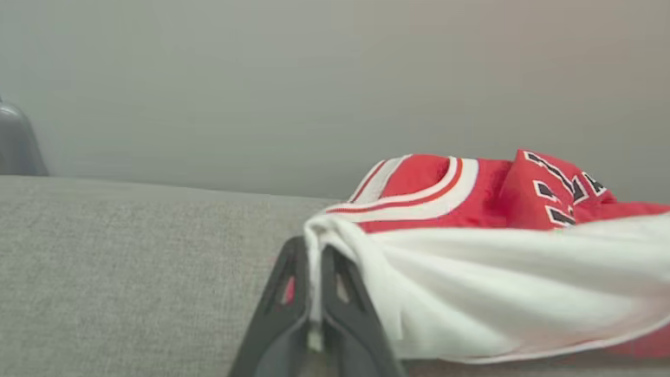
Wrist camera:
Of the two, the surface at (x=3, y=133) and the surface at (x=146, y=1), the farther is the surface at (x=3, y=133).
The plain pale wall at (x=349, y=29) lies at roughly 37.4 cm from the camera.
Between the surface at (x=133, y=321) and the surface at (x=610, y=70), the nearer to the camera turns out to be the surface at (x=133, y=321).
